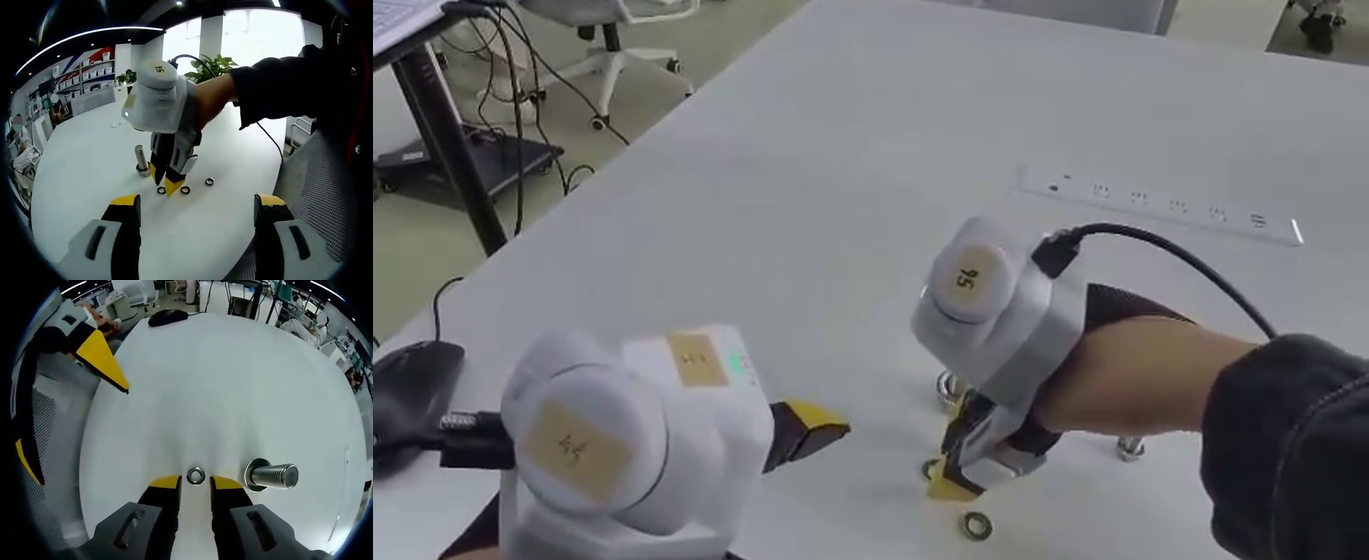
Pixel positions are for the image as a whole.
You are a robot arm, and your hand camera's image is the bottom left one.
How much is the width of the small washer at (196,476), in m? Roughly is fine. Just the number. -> 0.02
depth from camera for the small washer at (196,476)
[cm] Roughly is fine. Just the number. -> 12
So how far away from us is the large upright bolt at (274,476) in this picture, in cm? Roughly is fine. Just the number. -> 7
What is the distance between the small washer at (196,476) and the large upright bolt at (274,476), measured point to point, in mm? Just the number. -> 78
